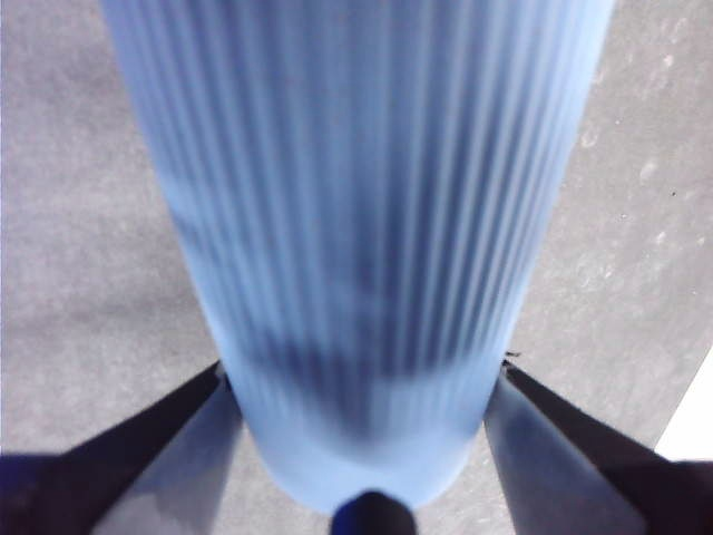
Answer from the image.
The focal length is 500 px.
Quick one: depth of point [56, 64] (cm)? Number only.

14.0

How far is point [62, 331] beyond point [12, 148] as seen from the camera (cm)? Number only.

3.6

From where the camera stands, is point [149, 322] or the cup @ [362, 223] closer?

cup @ [362, 223]

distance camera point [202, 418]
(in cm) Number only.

9.8

